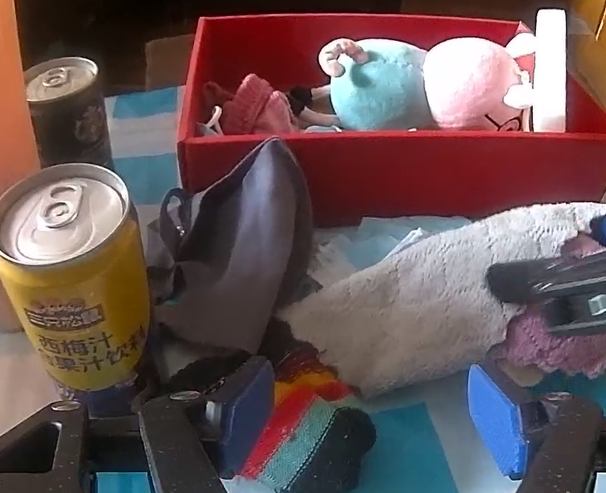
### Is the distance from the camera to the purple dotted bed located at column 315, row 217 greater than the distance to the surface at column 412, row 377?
not in view

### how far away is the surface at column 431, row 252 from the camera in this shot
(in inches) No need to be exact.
11 in

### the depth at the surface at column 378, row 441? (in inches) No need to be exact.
9 in

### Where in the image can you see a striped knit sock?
column 315, row 439

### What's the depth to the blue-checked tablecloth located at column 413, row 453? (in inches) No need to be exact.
9 in

